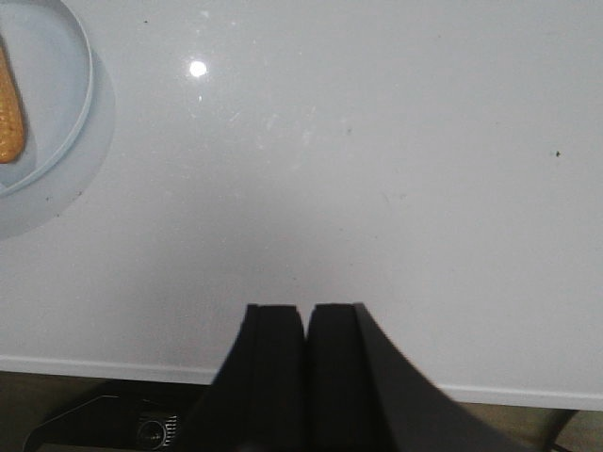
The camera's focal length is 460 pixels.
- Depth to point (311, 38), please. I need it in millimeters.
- 367 millimeters
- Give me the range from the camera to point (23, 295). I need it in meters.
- 0.320 meters
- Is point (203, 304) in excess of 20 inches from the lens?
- nope
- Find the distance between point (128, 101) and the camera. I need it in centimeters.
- 35.4 centimeters
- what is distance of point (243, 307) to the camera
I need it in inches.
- 12.5 inches
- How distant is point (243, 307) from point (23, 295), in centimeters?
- 15.1 centimeters
